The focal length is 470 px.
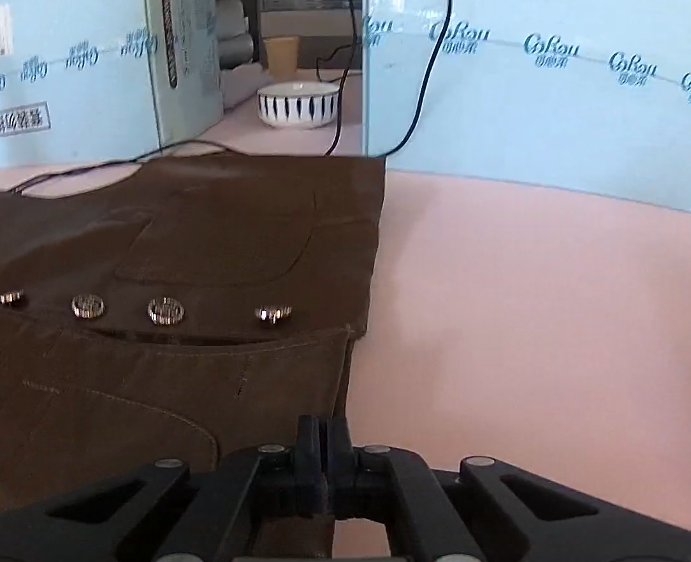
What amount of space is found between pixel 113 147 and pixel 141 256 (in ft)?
0.94

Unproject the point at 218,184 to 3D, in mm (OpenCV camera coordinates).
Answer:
(-101, -79, 370)

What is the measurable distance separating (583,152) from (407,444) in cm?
35.8

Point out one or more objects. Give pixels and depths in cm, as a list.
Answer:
- striped bowl [298,104]: 54.8 cm

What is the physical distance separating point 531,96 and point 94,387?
0.41 metres

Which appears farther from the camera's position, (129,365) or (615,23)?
(615,23)

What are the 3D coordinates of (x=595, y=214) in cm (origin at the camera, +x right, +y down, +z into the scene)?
(22.2, -6.2, 38.1)

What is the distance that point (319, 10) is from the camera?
78.53 inches

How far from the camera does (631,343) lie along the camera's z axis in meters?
0.24

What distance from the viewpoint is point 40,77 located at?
1.514 ft

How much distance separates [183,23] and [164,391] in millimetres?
465

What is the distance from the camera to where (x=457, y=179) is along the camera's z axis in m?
0.43

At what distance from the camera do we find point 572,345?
242 mm

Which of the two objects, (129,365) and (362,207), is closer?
(129,365)

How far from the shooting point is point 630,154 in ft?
1.31

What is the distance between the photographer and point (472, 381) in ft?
0.72

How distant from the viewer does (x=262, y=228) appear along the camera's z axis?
32.1 cm

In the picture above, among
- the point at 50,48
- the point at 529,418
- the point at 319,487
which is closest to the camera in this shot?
the point at 319,487
